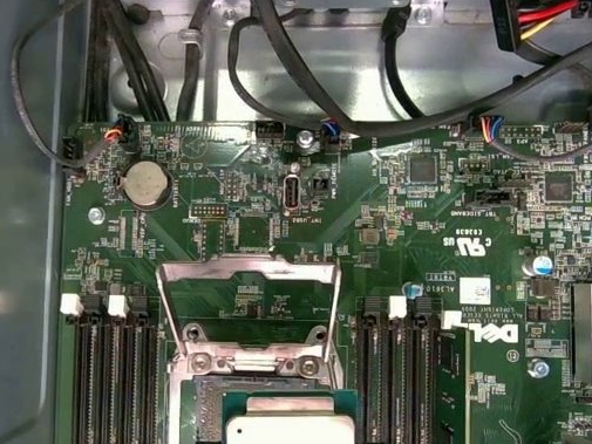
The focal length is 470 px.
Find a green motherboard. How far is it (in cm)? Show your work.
Pixel: (443, 252)
Edges: (64, 313), (573, 320)
Size in pixels = √((573 − 64)² + (320 − 313)²) = 509 px
True size ≈ 21.6 cm
Distance = focal length × true size / size in pixels = 470 × 21.6 / 509 = 19.9 cm
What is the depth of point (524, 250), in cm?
19.9
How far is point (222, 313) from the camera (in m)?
0.207
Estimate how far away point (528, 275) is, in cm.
19.9
